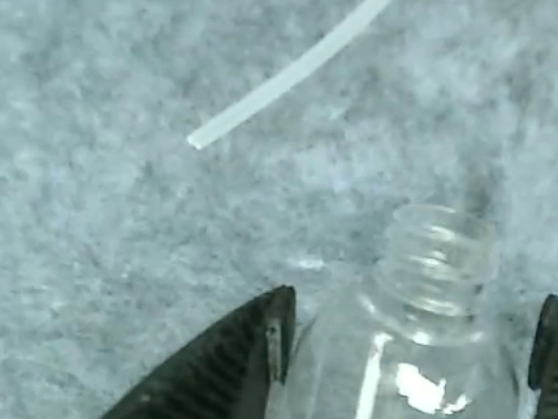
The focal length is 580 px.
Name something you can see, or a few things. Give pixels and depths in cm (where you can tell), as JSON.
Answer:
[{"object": "grey cloth", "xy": [72, 40], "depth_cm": 11.2}, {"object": "open-necked bottle", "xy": [415, 384]}]

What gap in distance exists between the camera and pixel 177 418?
91 mm

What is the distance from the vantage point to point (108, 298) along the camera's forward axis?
128mm

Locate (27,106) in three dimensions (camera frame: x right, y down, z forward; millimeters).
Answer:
(-47, -20, 116)

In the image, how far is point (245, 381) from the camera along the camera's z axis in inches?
3.97

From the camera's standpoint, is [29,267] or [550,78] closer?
[550,78]

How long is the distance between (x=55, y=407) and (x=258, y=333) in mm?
57

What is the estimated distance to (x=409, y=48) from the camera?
10.7 cm

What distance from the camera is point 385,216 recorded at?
0.117 meters

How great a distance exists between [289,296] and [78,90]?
5.7 cm

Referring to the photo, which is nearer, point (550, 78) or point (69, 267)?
point (550, 78)

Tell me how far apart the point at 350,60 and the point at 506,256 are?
0.051 metres

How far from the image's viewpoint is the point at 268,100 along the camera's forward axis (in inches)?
4.42

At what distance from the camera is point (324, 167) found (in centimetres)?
11.5

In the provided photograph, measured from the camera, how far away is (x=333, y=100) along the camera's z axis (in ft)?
0.364

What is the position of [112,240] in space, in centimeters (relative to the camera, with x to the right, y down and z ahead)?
(-3.3, 0.6, 12.3)

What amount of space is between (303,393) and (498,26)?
0.278 ft
